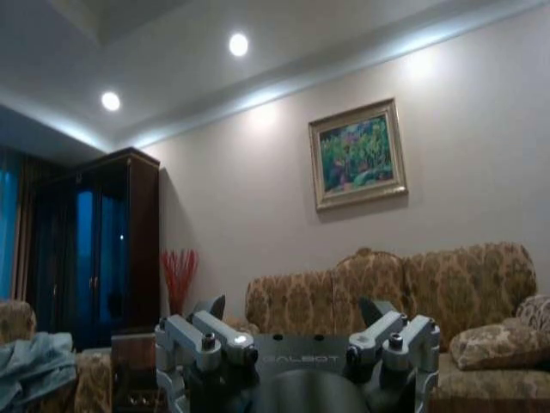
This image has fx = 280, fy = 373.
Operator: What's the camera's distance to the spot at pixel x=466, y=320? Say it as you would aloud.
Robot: one hundred eighty-one centimetres
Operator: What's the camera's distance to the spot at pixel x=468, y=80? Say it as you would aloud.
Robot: two hundred thirty-six centimetres
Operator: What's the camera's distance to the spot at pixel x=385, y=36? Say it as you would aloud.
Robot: two hundred sixty-three centimetres
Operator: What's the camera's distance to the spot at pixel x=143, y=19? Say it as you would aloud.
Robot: two hundred thirty-four centimetres
